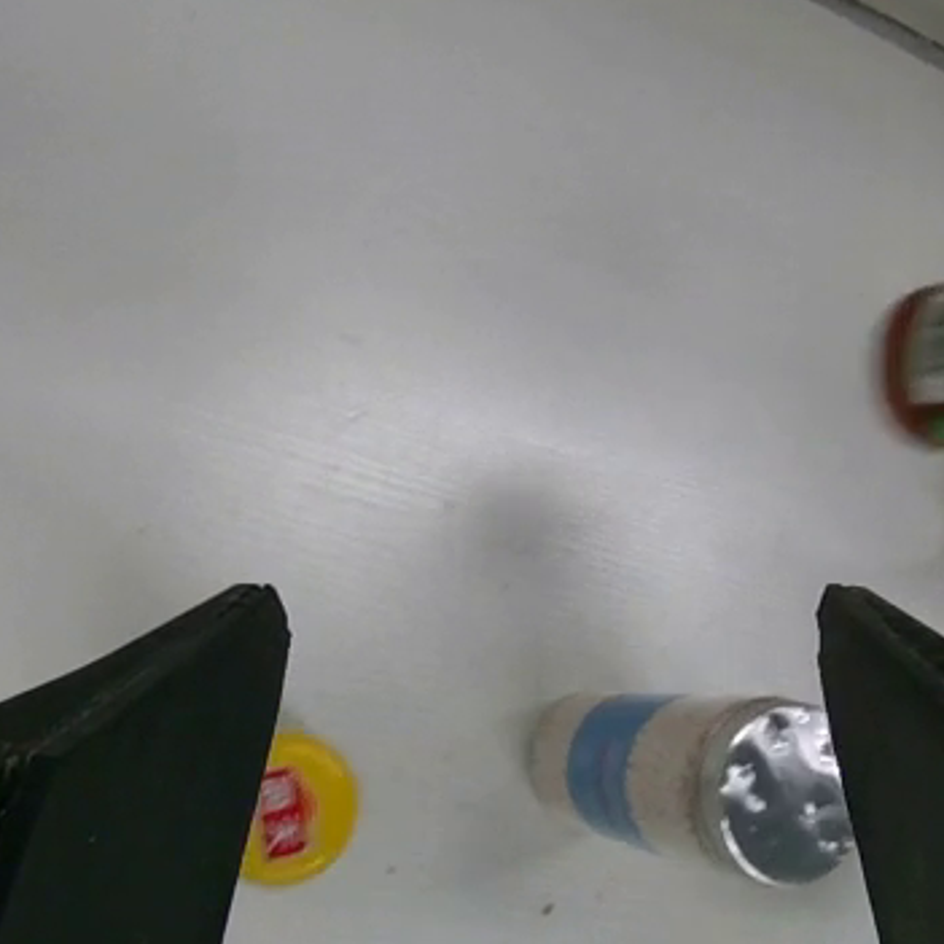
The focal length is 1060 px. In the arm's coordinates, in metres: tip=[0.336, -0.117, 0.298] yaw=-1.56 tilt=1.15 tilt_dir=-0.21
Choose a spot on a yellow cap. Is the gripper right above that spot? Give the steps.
Yellow cap: pixel (305, 810)
Spot straight below the gripper: (247, 675)
Error right in the picture ≈ -0.012 m (measured parallel to the ground, though from here the point appears right of the landing spot)
Error up in the picture ≈ -0.035 m
Picture right, in the arm's axes = (cos(yaw), sin(yaw)) = (cos(-1.56), sin(-1.56)) = (0.011, -1.000)
Picture up, in the arm's axes = (-sin(yaw), cos(yaw)) = (1.000, 0.011)
Move = error right × picture right + error up × picture up = -0.012 × (0.011, -1.000) + (-0.035) × (1.000, 0.011) = (-0.035, 0.012) m
New position = tip + move = (0.336, -0.117) + (-0.035, 0.012) = (0.301, -0.105) m
Distance to move = √((-0.035)² + 0.012²) = 0.037 m
Lined up (within 0.02 m)? 0.037 ≥ 0.02, so no
